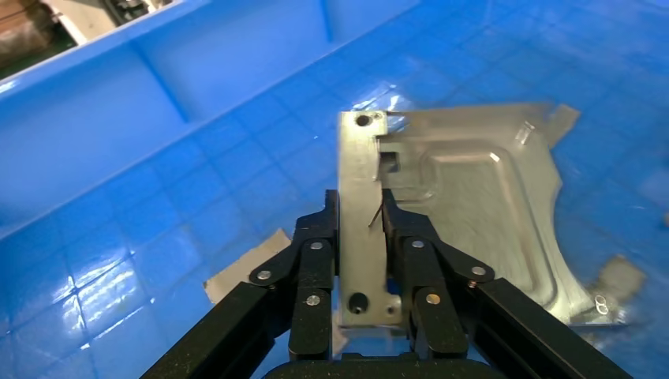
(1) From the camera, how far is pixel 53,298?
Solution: 26.9 centimeters, roughly.
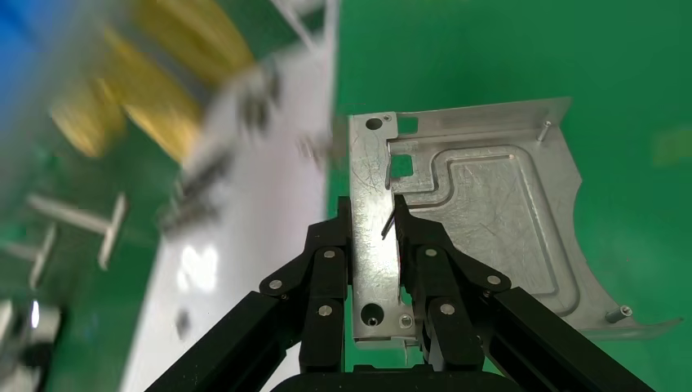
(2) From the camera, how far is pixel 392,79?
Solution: 43.5 centimeters, roughly.
